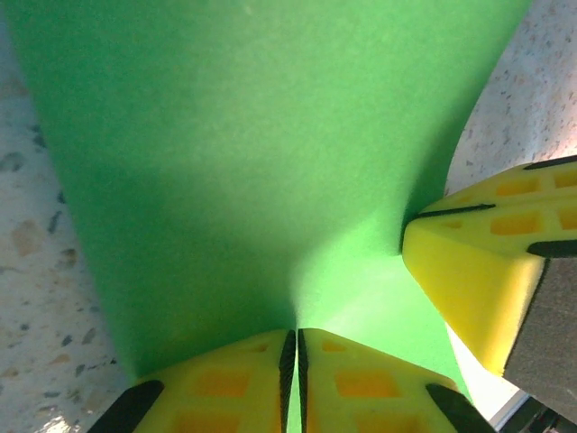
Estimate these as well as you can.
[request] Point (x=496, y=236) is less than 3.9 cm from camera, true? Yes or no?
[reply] no
